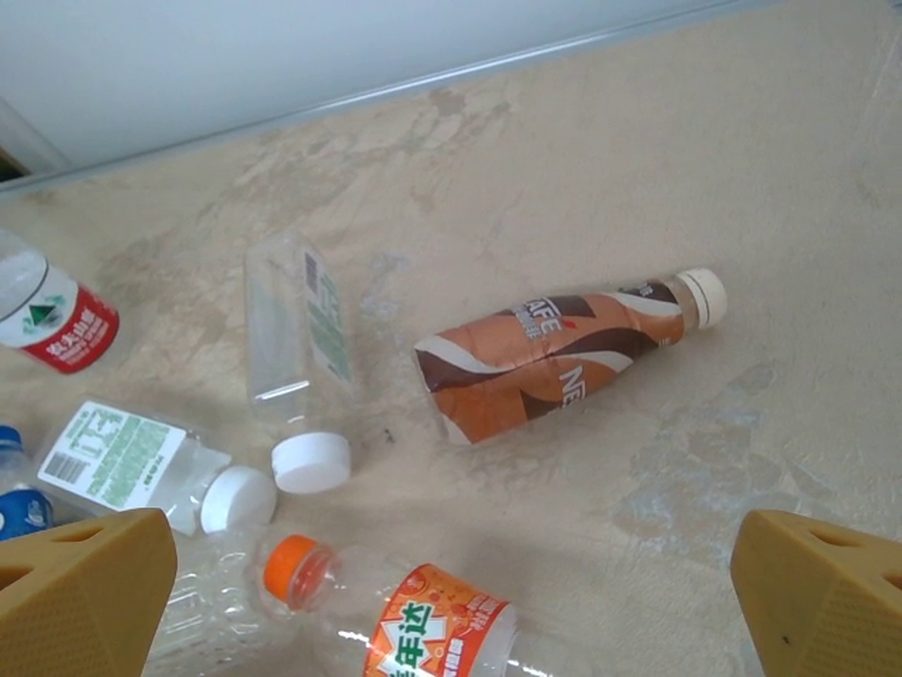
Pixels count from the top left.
[request] Is the red-and-white label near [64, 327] located at a straight-line distance greater than 700 mm from the gripper's fingertips? Format: JSON
[reply] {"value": false}
[request] With the brown-and-orange bottle as the goal, is the required motion of the red-and-white label to the left or to the right in the image? Format: JSON
[reply] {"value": "right"}
[request] Would the fingertips stop short of the brown-and-orange bottle with the gripper advancing 84 mm? Format: JSON
[reply] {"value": true}
